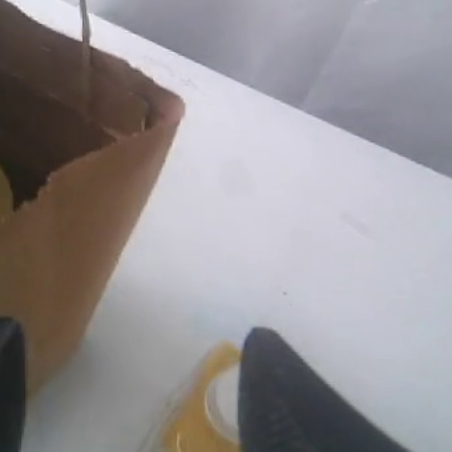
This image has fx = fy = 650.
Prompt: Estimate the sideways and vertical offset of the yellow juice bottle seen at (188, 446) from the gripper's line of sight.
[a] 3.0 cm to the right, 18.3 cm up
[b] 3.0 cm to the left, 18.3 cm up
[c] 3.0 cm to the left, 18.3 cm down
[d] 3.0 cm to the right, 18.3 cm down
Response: d

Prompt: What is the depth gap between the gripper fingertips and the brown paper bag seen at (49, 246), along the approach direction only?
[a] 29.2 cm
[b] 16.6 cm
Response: b

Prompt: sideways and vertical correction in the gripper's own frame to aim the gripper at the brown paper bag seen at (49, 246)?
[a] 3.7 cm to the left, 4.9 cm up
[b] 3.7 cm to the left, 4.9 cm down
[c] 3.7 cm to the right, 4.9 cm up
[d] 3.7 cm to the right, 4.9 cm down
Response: b

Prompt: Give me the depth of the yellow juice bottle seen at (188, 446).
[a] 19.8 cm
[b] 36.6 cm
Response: b

